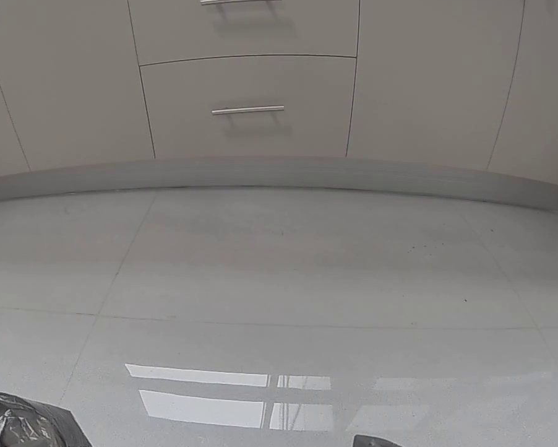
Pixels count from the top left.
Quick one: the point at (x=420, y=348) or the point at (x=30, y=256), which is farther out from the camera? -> the point at (x=30, y=256)
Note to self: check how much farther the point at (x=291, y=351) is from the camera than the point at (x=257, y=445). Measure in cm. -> roughly 12 centimeters
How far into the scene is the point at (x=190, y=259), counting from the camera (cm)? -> roughly 61 centimeters
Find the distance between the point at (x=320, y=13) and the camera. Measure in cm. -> roughly 60 centimeters
